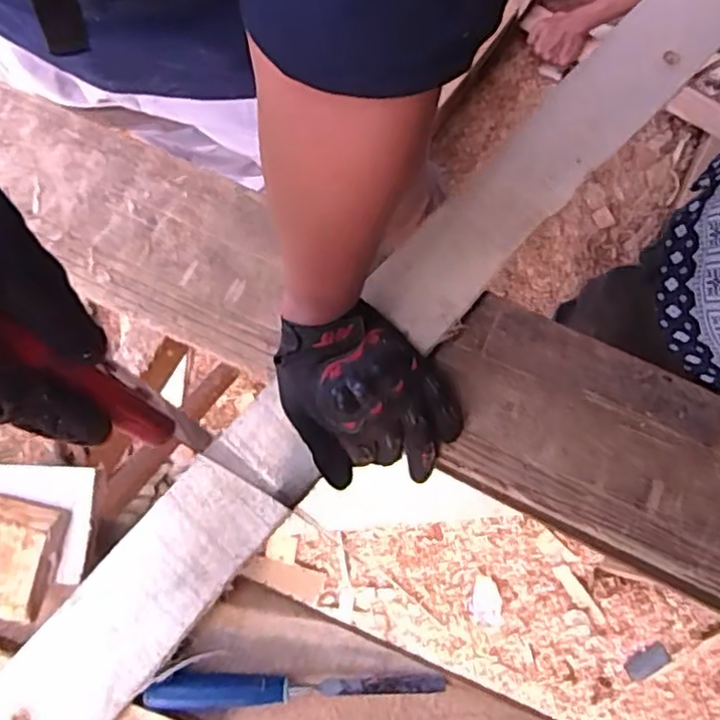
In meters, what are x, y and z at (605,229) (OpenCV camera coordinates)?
(0.462, -0.248, 1.259)

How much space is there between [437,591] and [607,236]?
0.740 metres

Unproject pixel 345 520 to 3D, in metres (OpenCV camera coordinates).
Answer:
(-0.024, 0.303, 1.343)

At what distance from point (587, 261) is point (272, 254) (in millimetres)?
816

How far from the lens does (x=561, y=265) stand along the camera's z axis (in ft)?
4.150

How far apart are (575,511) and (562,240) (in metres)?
0.805

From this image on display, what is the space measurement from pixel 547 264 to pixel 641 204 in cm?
20.3

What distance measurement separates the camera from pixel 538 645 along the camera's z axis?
1246mm

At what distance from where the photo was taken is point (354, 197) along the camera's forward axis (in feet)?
1.262

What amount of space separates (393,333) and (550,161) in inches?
8.73

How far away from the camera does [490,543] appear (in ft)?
4.141

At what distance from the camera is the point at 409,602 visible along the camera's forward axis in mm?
1349

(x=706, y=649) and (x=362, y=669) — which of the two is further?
(x=706, y=649)

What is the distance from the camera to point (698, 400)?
58.2cm

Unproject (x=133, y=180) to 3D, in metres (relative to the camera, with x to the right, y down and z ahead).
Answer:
(-0.212, -0.171, 0.647)

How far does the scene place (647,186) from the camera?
4.088 feet

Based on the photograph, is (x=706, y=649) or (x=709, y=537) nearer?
(x=709, y=537)

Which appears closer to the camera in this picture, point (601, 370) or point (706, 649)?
point (601, 370)

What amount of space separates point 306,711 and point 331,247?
1.225ft

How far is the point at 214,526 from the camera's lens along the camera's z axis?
565 millimetres

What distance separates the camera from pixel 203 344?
2.023 feet
